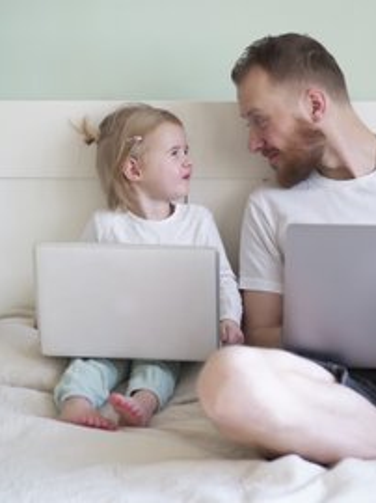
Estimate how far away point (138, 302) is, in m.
1.146
